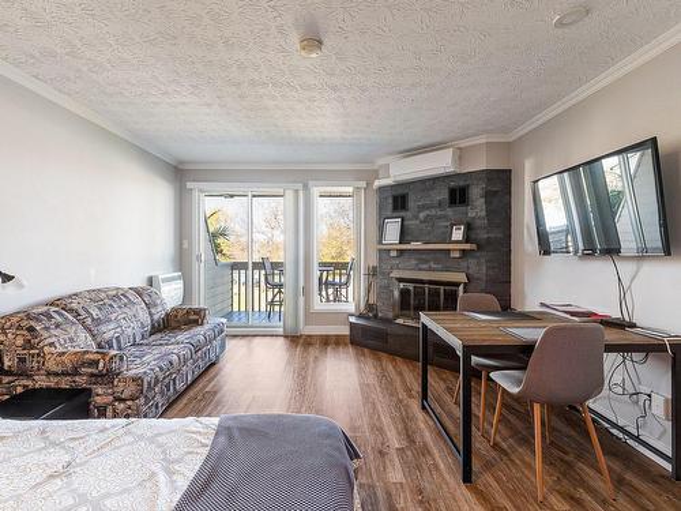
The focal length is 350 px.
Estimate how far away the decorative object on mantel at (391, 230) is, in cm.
462.9
